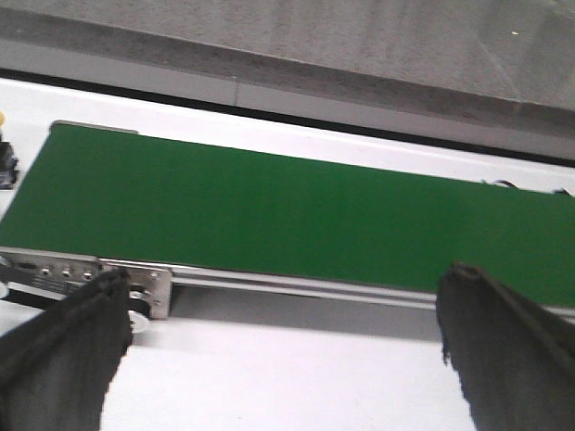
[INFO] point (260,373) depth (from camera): 0.37 m
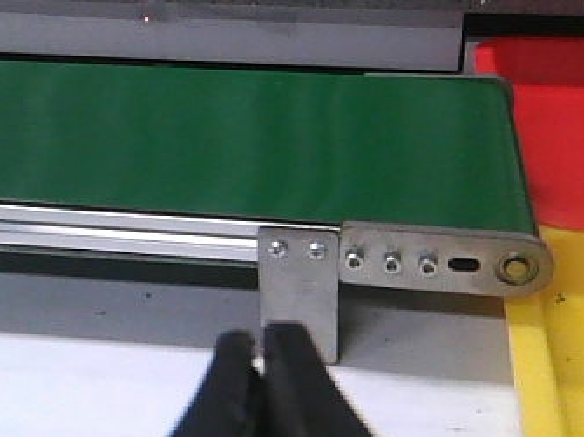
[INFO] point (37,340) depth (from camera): 0.39 m
